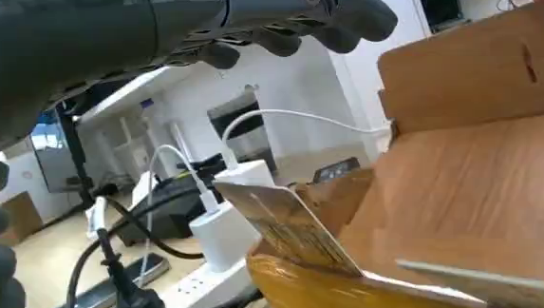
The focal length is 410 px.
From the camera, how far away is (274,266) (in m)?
0.203

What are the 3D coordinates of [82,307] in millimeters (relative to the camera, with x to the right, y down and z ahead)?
(-196, 159, 430)

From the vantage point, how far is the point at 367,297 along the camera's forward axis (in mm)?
154

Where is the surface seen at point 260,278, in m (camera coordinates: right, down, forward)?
(-0.006, 0.065, 0.213)

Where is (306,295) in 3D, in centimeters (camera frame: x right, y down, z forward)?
(1.6, 6.4, 18.6)

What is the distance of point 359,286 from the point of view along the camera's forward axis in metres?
0.156

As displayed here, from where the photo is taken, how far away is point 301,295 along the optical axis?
0.190 m

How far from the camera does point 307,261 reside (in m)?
0.185

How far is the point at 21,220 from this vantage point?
1.135 m

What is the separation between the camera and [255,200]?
164 millimetres

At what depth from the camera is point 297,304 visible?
0.645 ft

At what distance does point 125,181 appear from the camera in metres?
1.256
